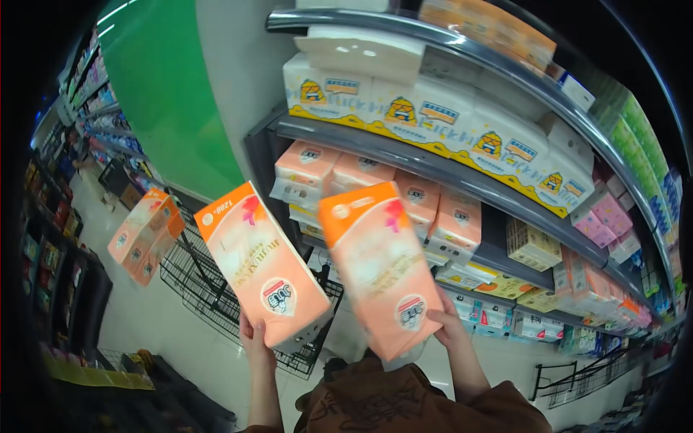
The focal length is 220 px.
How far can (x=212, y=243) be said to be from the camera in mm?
370

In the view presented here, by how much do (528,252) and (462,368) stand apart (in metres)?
0.550

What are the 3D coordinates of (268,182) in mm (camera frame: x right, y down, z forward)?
(-292, -162, 670)

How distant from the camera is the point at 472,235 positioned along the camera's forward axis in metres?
0.629

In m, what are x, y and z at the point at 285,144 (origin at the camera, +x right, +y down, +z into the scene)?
(-0.210, -0.255, 0.585)

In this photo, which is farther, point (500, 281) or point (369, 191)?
point (500, 281)

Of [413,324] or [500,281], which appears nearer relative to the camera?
[413,324]

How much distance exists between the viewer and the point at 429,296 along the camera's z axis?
0.404 meters

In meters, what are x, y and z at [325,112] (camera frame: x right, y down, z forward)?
(-0.076, -0.281, 0.461)

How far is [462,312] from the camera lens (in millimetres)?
1382

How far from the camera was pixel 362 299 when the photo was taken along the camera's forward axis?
1.214 ft

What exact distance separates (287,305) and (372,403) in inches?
9.53

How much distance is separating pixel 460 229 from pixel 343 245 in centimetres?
42.5

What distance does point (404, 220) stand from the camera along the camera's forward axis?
0.415 metres

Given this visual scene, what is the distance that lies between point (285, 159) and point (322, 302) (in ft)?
1.336

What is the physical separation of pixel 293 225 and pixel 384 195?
0.678 meters

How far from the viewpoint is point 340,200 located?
1.296 ft

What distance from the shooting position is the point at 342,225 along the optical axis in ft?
1.273

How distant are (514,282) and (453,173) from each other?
752mm

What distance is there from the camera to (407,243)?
1.331 ft

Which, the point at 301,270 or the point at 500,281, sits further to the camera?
the point at 500,281
